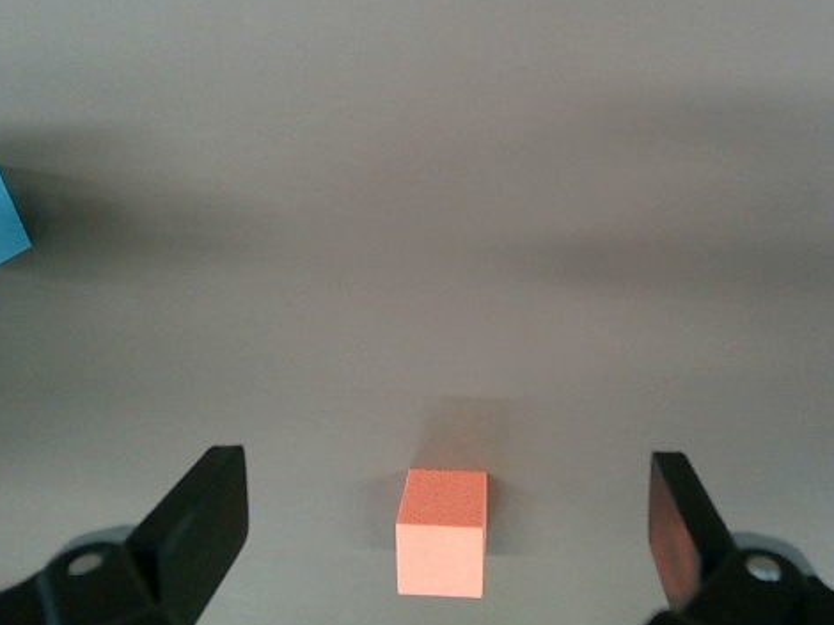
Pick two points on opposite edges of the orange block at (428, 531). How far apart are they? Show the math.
Real size ≈ 6.2 cm
Edge pixels: (396, 530), (487, 535)
Size in pixels = sqrt((487 - 396)^2 + (535 - 530)^2) = 91 px
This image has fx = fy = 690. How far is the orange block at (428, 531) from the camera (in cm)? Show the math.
Depth = focal length * real size / size in pixels = 690 * 6.2 / 91 = 47.0 cm
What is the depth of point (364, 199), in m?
0.455
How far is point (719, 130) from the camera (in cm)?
43.4
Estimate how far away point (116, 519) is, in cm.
54.7
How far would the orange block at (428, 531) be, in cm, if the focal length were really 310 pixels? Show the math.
Depth = focal length * real size / size in pixels = 310 * 6.2 / 91 = 21.1 cm
